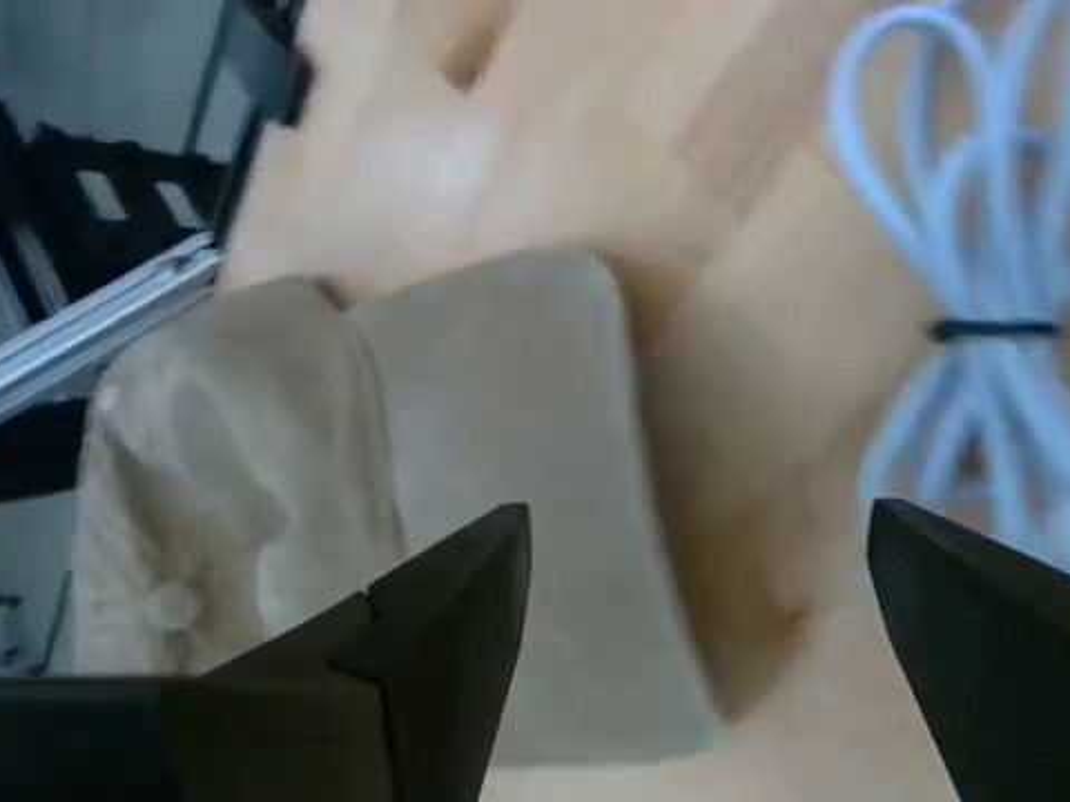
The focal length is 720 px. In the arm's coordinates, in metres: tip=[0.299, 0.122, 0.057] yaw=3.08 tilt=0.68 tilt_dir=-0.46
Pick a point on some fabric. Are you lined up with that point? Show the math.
Fabric: at (315, 433)
Where the gripper would land if it went straight down: (843, 464)
Offset right in the image ≈ -0.135 m
Offset up in the image ≈ 0.000 m
Image right, in the arm's axes = (cos(yaw), sin(yaw)) = (cos(3.08), sin(3.08)) = (-0.998, 0.062)
Image up, in the arm's axes = (-sin(yaw), cos(yaw)) = (-0.062, -0.998)
Move = offset right × image right + offset up × image up = -0.135 × (-0.998, 0.062) + 0.000 × (-0.062, -0.998) = (0.135, -0.008) m
Target = tip + move = (0.299, 0.122) + (0.135, -0.008) = (0.434, 0.114) m
Distance to move = √(0.135² + (-0.008)²) = 0.135 m
Lined up (within 0.02 m)? 0.135 ≥ 0.02, so no
